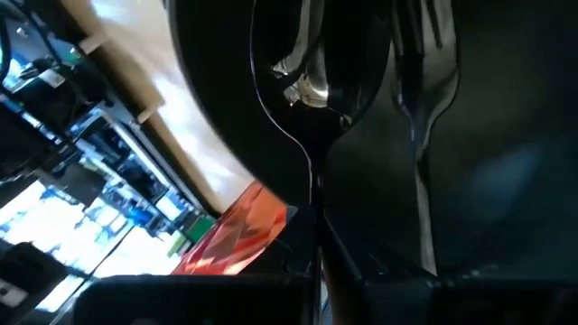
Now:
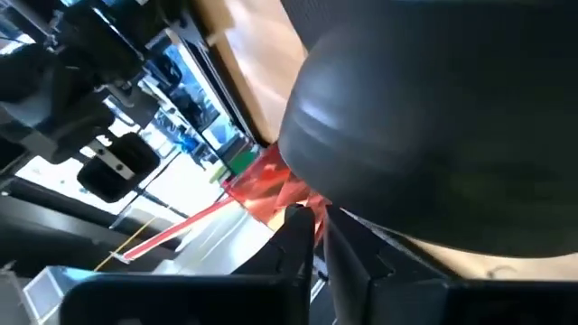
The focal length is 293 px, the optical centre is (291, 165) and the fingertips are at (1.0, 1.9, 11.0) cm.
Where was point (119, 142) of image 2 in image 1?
[11, 251]
